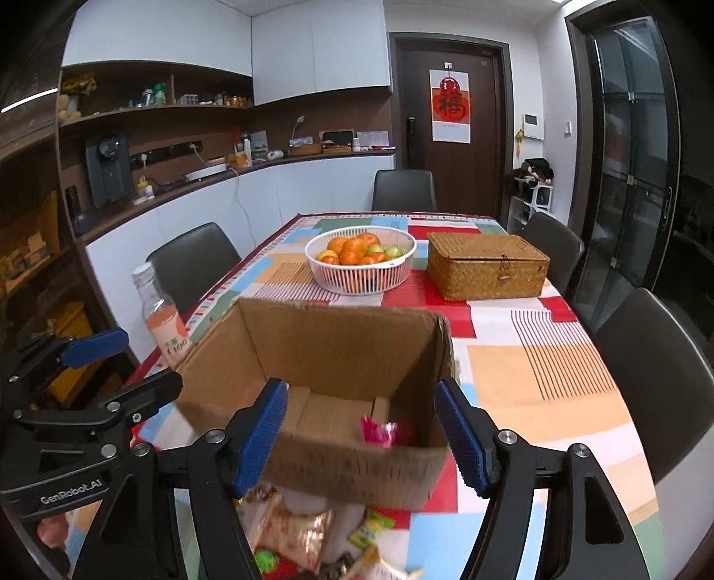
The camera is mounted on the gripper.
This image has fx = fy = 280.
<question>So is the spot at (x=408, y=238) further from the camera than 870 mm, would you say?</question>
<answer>no</answer>
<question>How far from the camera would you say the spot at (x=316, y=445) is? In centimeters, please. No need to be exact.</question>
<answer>15 cm from the camera.</answer>
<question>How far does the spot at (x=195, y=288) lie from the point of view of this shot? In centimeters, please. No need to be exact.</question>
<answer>That's 82 cm.</answer>
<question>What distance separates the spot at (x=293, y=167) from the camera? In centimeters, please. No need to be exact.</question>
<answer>That's 182 cm.</answer>
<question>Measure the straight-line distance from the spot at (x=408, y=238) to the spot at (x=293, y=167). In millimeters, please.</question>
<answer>Straight line: 1583 mm.</answer>
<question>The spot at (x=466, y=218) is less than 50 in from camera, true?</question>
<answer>yes</answer>
